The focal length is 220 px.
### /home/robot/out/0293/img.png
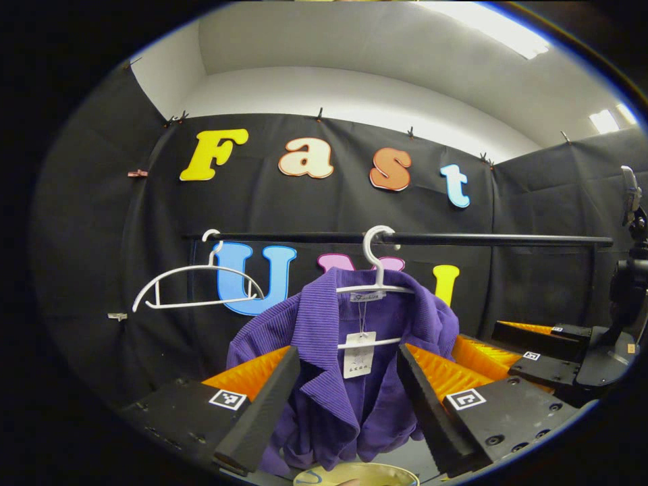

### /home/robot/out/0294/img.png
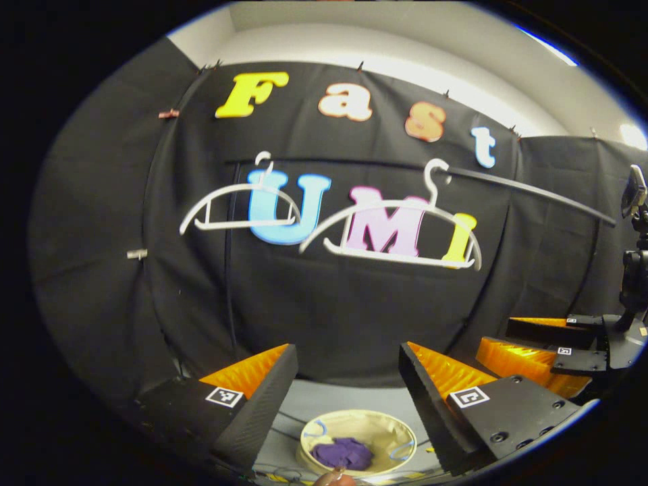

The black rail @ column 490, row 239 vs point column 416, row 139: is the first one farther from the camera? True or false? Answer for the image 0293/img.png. false
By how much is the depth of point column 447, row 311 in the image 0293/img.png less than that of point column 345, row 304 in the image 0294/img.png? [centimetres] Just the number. 46.4
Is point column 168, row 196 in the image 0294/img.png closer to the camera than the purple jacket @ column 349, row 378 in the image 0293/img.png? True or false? false
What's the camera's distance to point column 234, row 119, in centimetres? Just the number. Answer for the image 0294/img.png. 71.7
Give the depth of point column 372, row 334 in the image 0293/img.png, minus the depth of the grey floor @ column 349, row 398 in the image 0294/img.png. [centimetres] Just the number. -49.1
